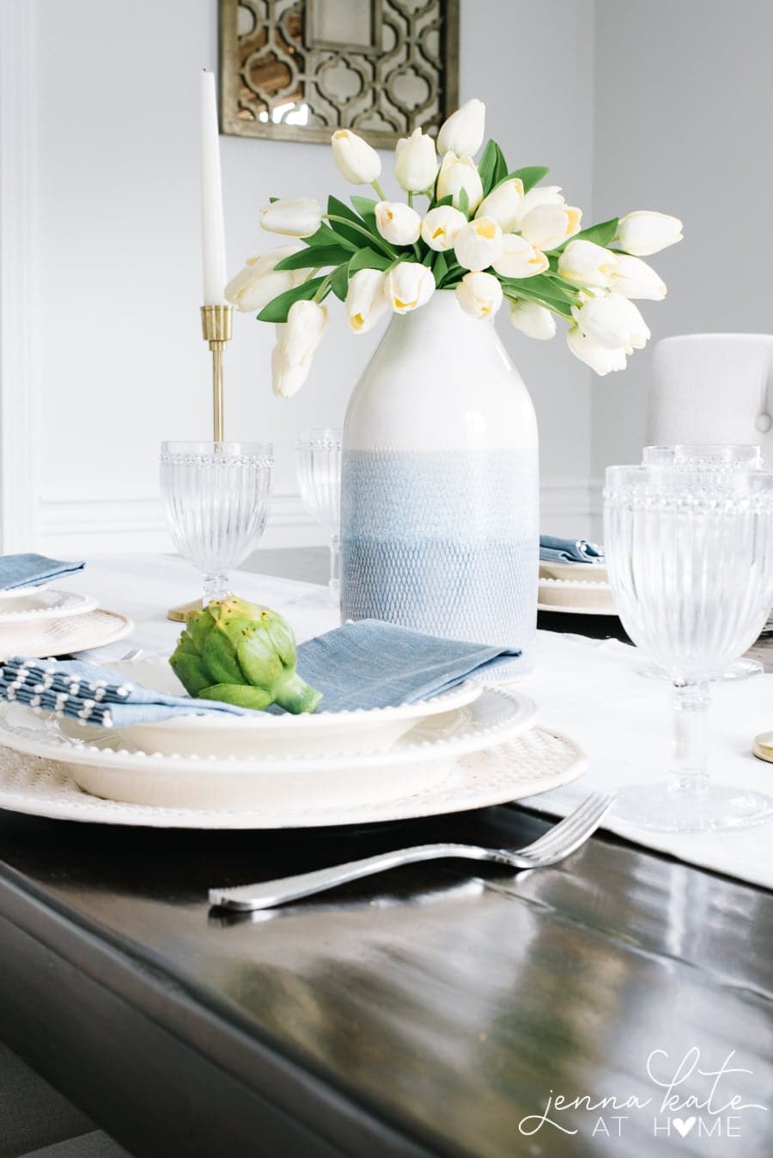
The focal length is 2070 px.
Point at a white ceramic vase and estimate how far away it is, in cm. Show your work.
Position in the image: (442, 485)
Endpoints: (432, 298), (449, 638)
Apparent size = √((449 - 432)² + (638 - 298)²) = 340 px
Real size ≈ 26.6 cm
Depth = focal length × real size / apparent size = 2070 × 26.6 / 340 = 161.9 cm
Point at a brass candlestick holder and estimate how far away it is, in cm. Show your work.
Position in the image: (217, 345)
Endpoints: (185, 621), (222, 306)
Apparent size = √((222 - 185)² + (621 - 306)²) = 317 px
Real size ≈ 31.0 cm
Depth = focal length × real size / apparent size = 2070 × 31.0 / 317 = 202.4 cm
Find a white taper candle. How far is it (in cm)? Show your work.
Position in the image: (210, 198)
Endpoints: (206, 70), (216, 305)
Apparent size = √((216 - 206)² + (305 - 70)²) = 235 px
Real size ≈ 22.5 cm
Depth = focal length × real size / apparent size = 2070 × 22.5 / 235 = 198.2 cm
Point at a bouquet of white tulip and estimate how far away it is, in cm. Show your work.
Position in the image: (452, 252)
Endpoints: (250, 259), (680, 239)
Apparent size = √((680 - 250)² + (259 - 239)²) = 430 px
Real size ≈ 33.8 cm
Depth = focal length × real size / apparent size = 2070 × 33.8 / 430 = 162.7 cm
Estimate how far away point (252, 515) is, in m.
1.843
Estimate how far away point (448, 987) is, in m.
1.049
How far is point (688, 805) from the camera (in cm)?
127.6
